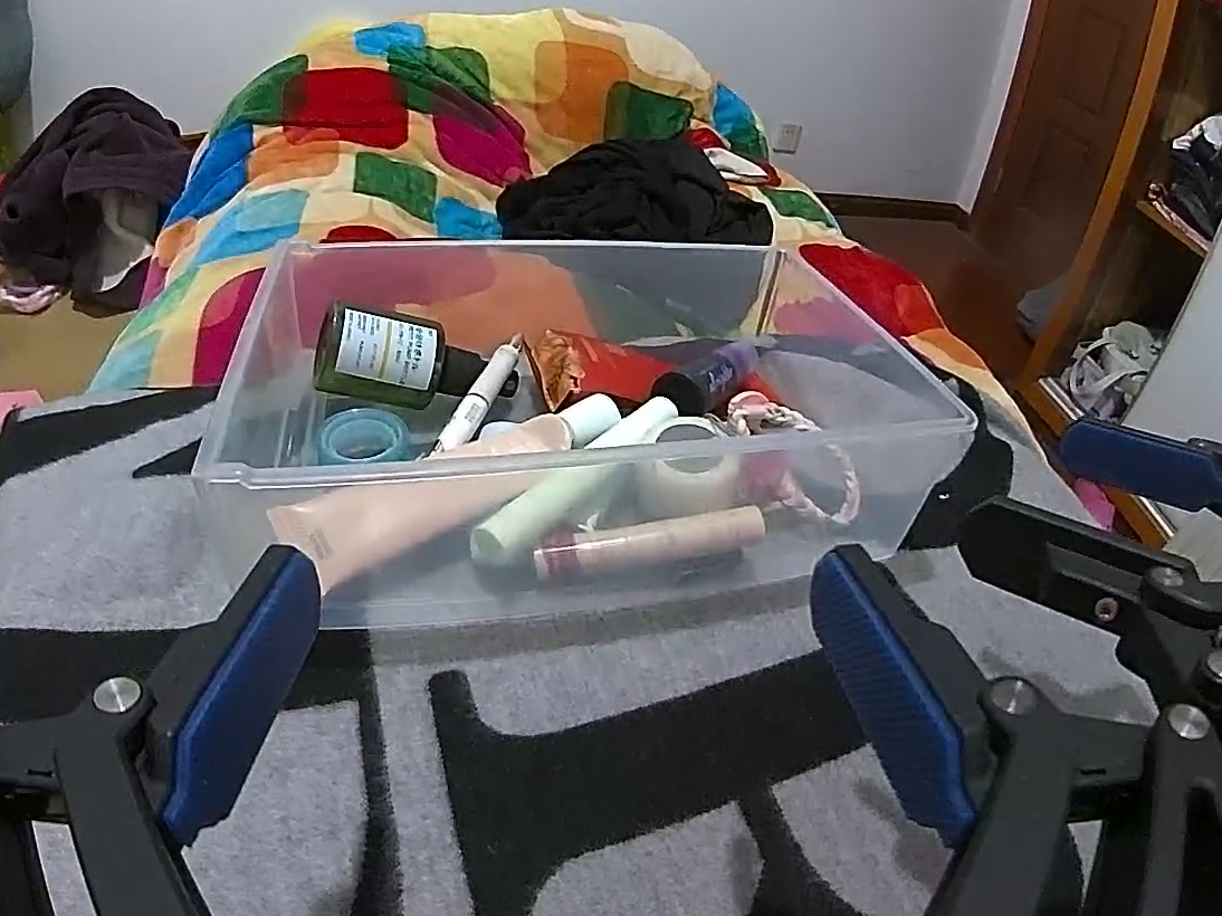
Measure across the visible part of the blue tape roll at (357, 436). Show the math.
True span ~ 3.7 cm
Edges: (319, 438), (409, 433)
Apparent span = sqrt((409 - 319)**2 + (438 - 433)**2) = 90 px
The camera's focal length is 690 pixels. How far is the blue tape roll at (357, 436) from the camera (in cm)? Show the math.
Depth = focal length * true span / apparent span = 690 * 3.7 / 90 = 28.4 cm
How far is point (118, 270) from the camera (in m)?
0.79
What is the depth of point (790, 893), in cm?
13.9
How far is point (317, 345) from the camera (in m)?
0.28
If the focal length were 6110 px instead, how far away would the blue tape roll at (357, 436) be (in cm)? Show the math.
Depth = focal length * true span / apparent span = 6110 * 3.7 / 90 = 251.2 cm
